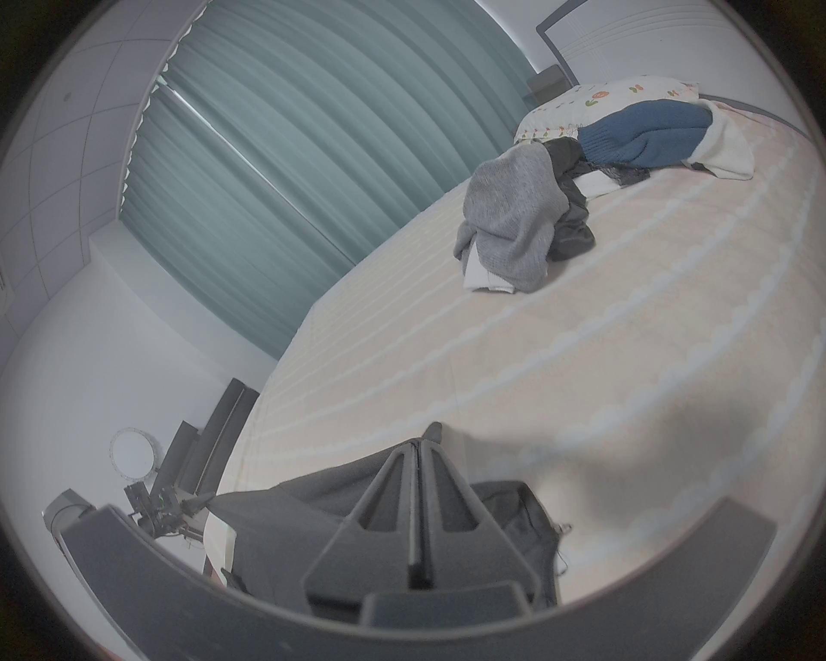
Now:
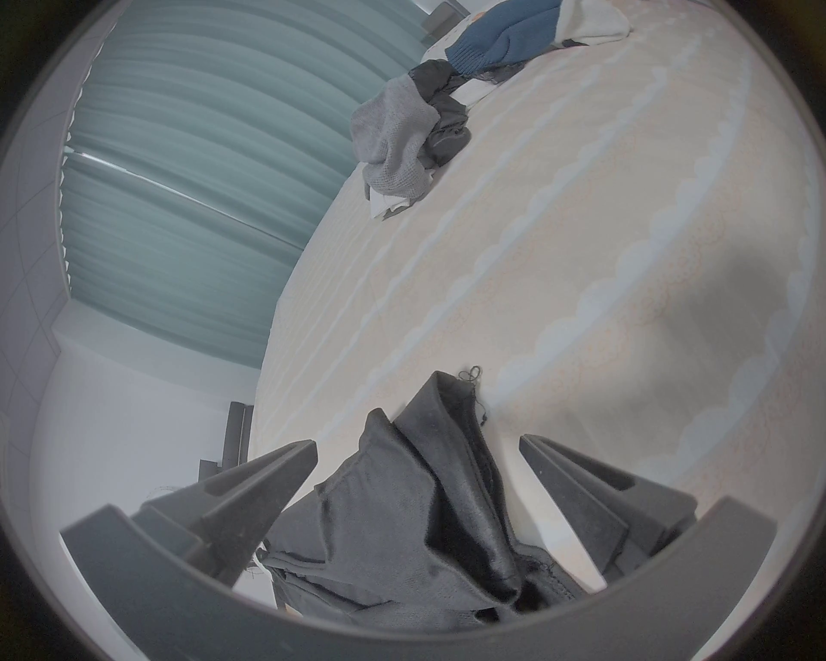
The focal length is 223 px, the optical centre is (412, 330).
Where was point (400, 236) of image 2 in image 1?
[497, 326]
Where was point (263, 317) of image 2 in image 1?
[293, 312]
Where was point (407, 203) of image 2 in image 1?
[511, 290]
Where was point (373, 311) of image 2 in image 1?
[451, 402]
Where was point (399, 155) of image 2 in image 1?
[527, 243]
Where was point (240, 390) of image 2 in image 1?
[247, 371]
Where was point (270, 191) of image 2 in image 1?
[341, 198]
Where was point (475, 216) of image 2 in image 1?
[600, 355]
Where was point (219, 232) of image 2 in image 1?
[280, 219]
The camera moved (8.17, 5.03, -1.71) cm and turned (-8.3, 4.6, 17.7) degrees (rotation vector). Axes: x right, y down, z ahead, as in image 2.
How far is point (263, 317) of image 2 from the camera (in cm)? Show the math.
In image 1: (293, 312)
Lens distortion: too large to triangulate
Depth ≈ 180.0 cm
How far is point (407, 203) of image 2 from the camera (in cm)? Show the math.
In image 1: (511, 290)
Lens distortion: too large to triangulate
Depth ≈ 27.0 cm
